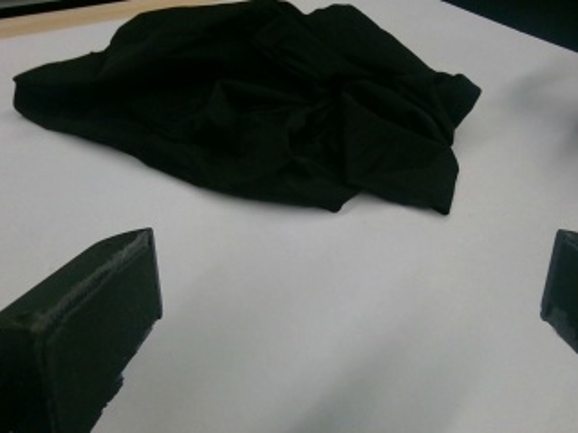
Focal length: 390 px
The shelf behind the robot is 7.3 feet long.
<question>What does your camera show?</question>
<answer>A crumpled piece of dark fabric lies on a pale surface, with the gripper's two dark fingers in the foreground.</answer>
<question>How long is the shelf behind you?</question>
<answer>The shelf behind me is 7.3 feet long.</answer>
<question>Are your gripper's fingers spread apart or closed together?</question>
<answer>Spread apart</answer>
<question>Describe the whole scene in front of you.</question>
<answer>A rumpled black piece of fabric is spread across the far part of a whitish surface. Two dark gripper fingers reach in from the left and right edges, with empty surface between them. Soft shadows fall across the surface, and a tan strip is visible at the top left.</answer>
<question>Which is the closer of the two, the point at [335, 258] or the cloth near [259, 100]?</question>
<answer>the point at [335, 258]</answer>
